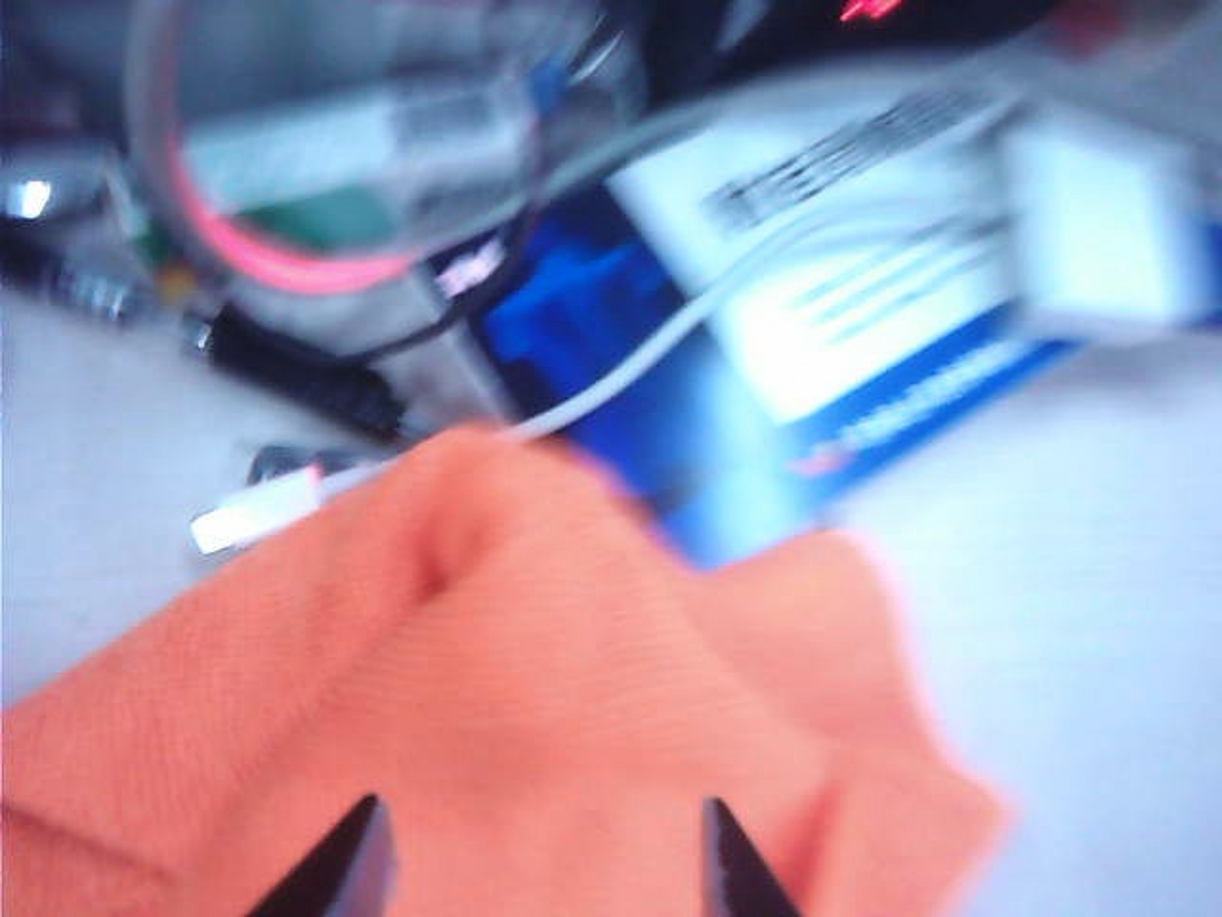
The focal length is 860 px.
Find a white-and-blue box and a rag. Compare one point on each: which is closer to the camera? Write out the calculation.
White-and-blue box: pixel (860, 325), depth ≈ 19.8 cm
Rag: pixel (518, 709), depth ≈ 13.8 cm
Compare the depths: 13.8 < 19.8
Closer: rag
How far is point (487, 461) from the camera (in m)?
0.142
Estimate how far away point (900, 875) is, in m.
0.155
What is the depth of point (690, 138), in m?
0.206
